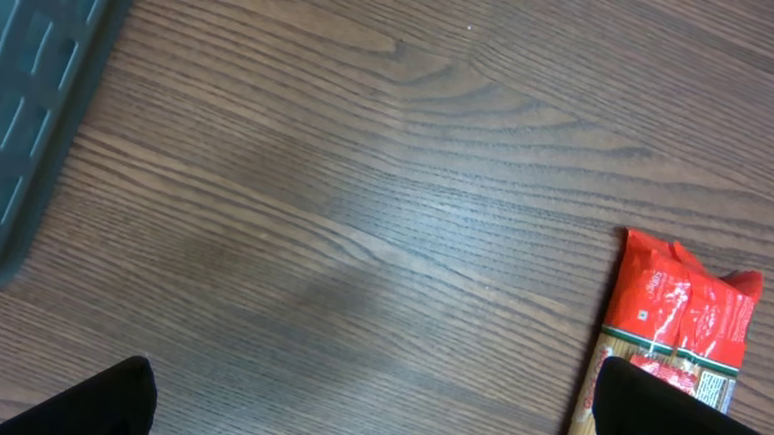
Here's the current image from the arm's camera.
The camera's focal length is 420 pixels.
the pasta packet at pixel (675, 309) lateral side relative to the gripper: Right.
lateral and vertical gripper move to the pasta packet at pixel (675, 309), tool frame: 0.186 metres to the right / 0.079 metres down.
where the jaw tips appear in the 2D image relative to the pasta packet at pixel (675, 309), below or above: Below.
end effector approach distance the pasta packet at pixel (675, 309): 0.133 metres.
